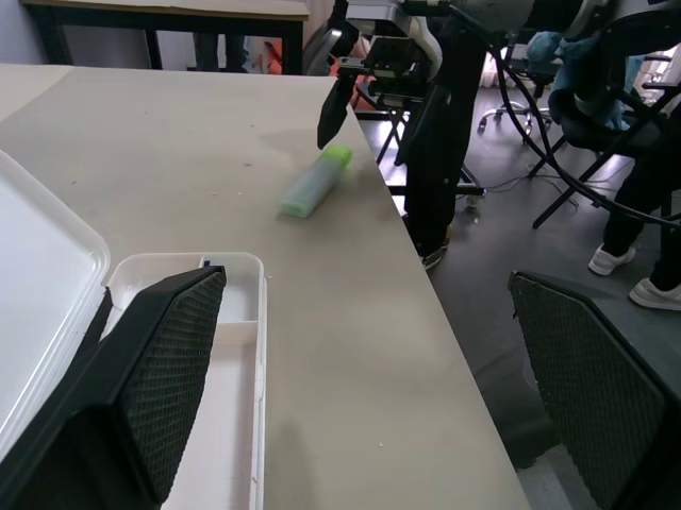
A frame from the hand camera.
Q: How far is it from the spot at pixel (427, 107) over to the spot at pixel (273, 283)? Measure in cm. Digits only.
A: 21
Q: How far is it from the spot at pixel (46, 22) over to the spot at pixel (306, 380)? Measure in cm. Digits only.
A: 131
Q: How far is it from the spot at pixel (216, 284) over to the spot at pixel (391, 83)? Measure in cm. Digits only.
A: 34
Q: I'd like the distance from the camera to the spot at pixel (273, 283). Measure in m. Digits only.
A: 0.29
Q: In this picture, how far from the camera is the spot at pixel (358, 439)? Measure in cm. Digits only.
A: 20
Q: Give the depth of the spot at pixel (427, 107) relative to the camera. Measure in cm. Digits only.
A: 37
